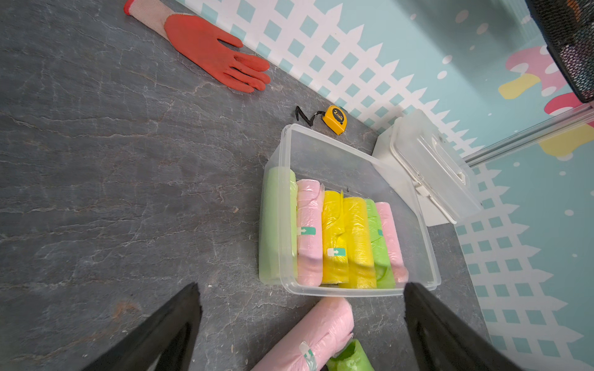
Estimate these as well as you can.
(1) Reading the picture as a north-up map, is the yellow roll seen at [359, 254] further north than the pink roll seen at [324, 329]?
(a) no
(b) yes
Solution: b
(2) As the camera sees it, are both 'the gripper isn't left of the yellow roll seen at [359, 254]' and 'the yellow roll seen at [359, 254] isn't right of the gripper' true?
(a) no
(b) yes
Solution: a
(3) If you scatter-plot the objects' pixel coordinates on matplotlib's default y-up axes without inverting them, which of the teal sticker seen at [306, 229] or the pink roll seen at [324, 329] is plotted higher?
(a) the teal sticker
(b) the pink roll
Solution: b
